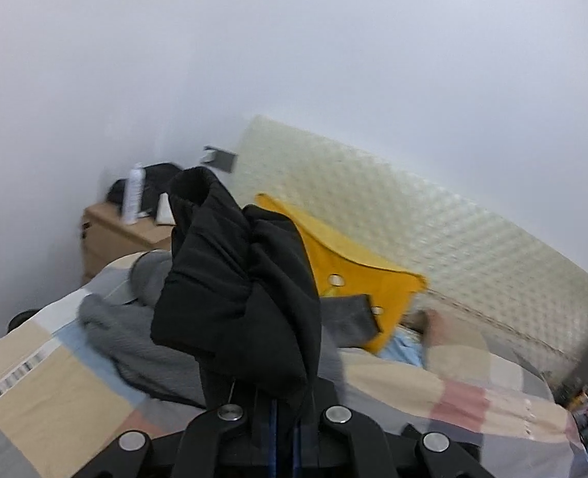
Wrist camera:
depth of point column 448, row 43: 89.6 centimetres.
depth of point column 415, row 336: 99.6 centimetres.
depth of point column 196, row 154: 125.4 centimetres.
depth of point column 214, row 73: 115.1 centimetres.
